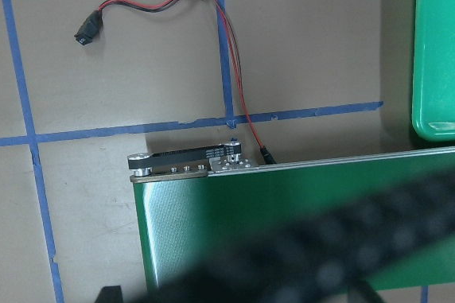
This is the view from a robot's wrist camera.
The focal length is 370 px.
fingertips to the green tray @ (434, 48) under 76 cm? True or false? true
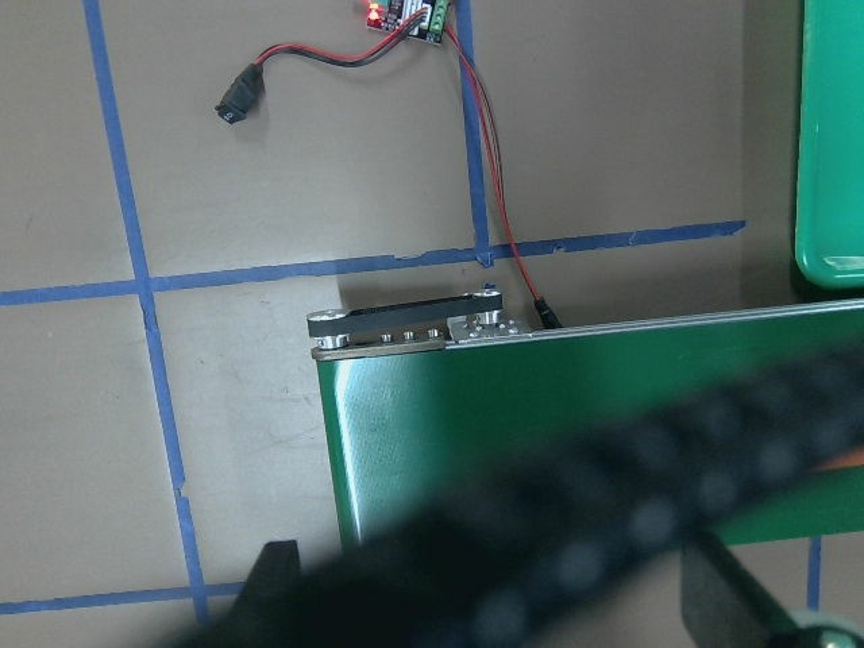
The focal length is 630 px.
fingertips to the green tray @ (829, 235) under 60 cm? True or false? true
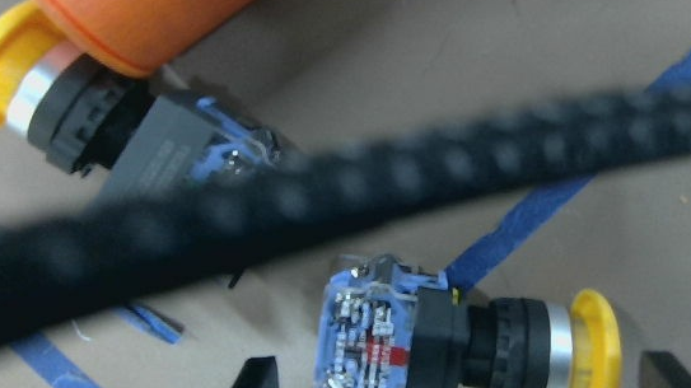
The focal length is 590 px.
fingertips to the yellow cap @ (598, 347) under 5 cm? True or false? true
